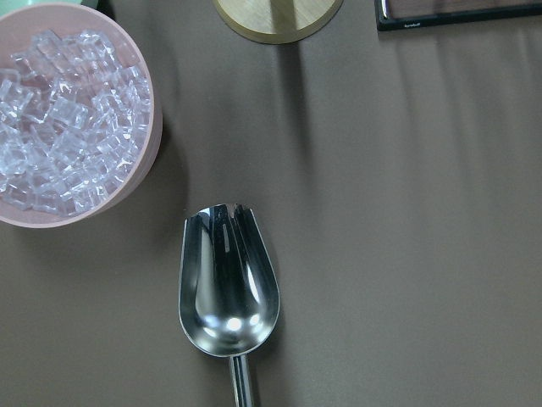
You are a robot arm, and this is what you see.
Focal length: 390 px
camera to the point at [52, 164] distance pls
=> The depth is 37.0 cm.
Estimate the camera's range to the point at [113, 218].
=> Somewhere near 42.6 cm.
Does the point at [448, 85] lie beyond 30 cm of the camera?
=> yes
